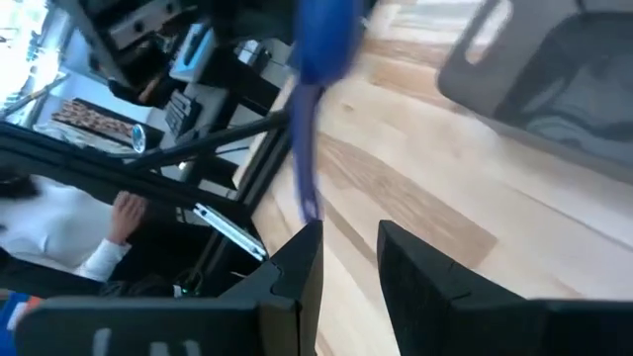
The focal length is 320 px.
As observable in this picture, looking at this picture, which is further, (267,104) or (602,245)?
(267,104)

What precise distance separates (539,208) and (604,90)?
10.5cm

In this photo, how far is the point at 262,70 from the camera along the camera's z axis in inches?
37.25

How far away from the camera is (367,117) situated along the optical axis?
0.47 meters

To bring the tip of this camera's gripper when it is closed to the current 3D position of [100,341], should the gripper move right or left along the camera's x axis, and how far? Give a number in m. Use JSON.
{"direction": "left", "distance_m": 0.035}

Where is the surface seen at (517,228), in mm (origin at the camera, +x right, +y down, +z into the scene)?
(164, 40, 264)

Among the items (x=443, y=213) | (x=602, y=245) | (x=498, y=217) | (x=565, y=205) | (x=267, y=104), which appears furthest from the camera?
(x=267, y=104)

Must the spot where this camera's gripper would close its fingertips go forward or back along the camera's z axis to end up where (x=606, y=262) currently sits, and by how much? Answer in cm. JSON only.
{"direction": "forward", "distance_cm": 10.5}

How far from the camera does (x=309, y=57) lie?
0.15 m

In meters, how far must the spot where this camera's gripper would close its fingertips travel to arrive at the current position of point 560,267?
0.21

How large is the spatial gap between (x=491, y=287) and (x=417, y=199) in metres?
0.30

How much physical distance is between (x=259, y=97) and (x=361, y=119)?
56.1 centimetres

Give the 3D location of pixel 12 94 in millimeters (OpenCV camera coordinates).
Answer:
(-3816, -1065, 3918)

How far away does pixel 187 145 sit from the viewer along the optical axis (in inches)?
20.75

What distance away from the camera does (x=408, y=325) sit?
77 mm

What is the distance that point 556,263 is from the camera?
235 millimetres

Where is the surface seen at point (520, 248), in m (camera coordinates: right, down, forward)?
(0.162, 0.055, 0.257)

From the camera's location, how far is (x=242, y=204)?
0.64 m

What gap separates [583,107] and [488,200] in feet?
0.34

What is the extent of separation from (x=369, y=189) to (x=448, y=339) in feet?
1.18

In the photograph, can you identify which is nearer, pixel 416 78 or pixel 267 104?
pixel 416 78

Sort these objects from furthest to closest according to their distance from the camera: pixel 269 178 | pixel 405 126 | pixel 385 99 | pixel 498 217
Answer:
pixel 269 178 > pixel 385 99 > pixel 405 126 > pixel 498 217

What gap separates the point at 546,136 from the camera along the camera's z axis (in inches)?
10.68

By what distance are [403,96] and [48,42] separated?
203.78 inches

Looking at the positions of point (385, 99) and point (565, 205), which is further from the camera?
point (385, 99)

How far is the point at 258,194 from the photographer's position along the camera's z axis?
626mm

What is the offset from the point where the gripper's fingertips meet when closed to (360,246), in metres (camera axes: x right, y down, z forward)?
(0.038, 0.062, 0.280)
